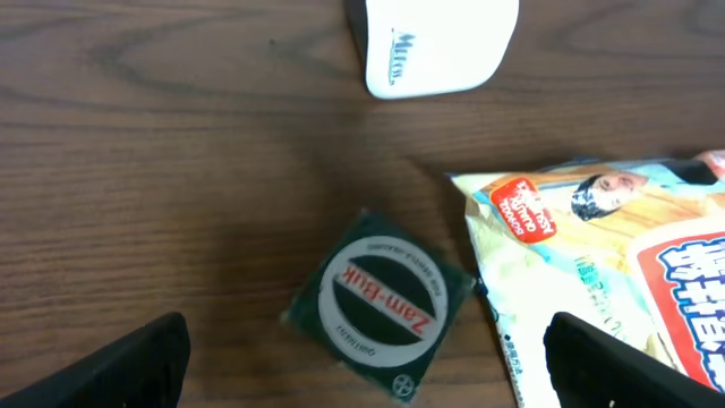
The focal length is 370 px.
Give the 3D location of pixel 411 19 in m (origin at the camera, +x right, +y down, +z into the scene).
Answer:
(0.024, -0.096, 0.189)

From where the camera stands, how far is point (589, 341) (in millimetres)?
76

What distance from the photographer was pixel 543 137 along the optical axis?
24.2cm

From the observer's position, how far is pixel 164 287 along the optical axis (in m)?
0.18

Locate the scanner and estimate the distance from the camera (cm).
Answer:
(436, 45), 20.4 cm

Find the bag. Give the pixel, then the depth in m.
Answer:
(612, 261), 0.151 m

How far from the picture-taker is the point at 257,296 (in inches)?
7.03

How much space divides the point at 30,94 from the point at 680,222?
12.90 inches

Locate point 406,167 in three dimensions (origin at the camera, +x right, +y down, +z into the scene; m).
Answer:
(0.024, -0.022, 0.219)

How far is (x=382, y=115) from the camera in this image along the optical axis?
233 mm

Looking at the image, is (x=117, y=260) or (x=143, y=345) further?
(x=117, y=260)

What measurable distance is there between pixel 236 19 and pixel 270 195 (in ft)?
0.45

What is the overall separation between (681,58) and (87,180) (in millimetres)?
427

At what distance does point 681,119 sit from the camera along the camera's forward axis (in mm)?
265

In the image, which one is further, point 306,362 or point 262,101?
point 262,101

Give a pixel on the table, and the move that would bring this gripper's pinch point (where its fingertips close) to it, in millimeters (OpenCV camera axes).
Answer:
(171,170), offset (-105, -52, 105)

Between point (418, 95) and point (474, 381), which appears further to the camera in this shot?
point (418, 95)

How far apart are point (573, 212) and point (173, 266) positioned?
0.18 m

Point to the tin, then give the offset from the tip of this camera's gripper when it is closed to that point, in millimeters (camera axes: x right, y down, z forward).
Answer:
(381, 306), offset (8, 10, 61)

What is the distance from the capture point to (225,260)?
184mm

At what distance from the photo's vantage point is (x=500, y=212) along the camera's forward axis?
0.490 feet
